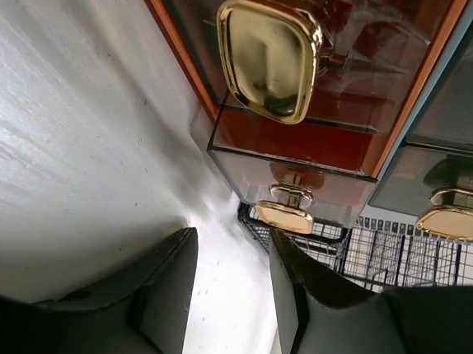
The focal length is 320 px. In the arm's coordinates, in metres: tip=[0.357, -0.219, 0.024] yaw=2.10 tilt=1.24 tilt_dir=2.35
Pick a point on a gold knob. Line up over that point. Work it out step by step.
Gold knob: pixel (283, 216)
Spot straight below the gripper: (193, 225)
Error right in the picture: about 0.016 m
Error up in the picture: about 0.005 m
Picture right, in the arm's axes = (cos(yaw), sin(yaw)) = (cos(2.10), sin(2.10)) = (-0.505, 0.863)
Picture up, in the arm's axes = (-sin(yaw), cos(yaw)) = (-0.863, -0.505)
Move = error right * picture right + error up * picture up = 0.016 * (-0.505, 0.863) + 0.005 * (-0.863, -0.505) = (-0.012, 0.011) m
Goal = tip + move = (0.357, -0.219) + (-0.012, 0.011) = (0.345, -0.208) m
Distance to move = sqrt((-0.012)^2 + 0.011^2) = 0.016 m
Already lined up (within 0.02 m)? 0.016 < 0.02, so yes
